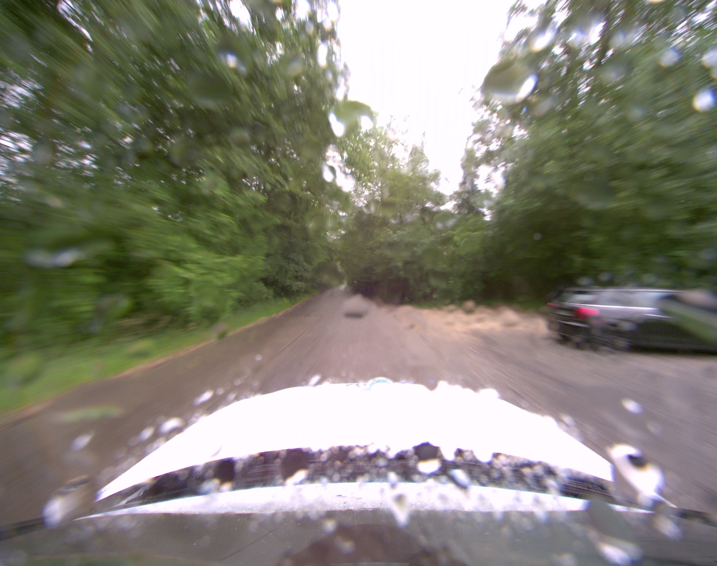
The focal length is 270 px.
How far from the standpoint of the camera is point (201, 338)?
715 cm

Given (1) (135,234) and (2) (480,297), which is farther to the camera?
(2) (480,297)

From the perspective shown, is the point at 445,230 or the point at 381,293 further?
the point at 381,293

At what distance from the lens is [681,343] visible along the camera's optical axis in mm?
5579

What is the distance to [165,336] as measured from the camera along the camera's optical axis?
265 inches

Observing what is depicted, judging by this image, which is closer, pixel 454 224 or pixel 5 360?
pixel 5 360

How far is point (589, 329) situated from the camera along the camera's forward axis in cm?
581

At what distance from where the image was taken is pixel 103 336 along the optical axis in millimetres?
6005

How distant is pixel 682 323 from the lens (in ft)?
18.0

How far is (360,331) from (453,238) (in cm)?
1223

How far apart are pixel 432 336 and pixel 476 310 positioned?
7771mm

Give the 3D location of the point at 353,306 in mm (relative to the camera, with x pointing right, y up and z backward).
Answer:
(-656, -1562, -16730)

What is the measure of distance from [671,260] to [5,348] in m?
18.6

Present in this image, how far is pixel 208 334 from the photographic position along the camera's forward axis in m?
7.47

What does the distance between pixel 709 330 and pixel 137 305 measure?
13.9 m

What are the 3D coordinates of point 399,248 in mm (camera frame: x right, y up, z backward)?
(2544, 2335, -19156)

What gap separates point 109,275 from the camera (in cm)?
653

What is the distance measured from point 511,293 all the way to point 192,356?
19.2m

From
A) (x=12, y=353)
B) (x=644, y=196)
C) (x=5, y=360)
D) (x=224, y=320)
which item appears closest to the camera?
(x=5, y=360)

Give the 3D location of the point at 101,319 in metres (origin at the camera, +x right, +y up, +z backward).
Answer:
(-5.42, -0.78, -5.55)

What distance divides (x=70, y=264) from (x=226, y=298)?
332cm

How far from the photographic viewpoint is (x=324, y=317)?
11787 mm

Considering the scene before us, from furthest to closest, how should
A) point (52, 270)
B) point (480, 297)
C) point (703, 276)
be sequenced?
point (480, 297)
point (703, 276)
point (52, 270)
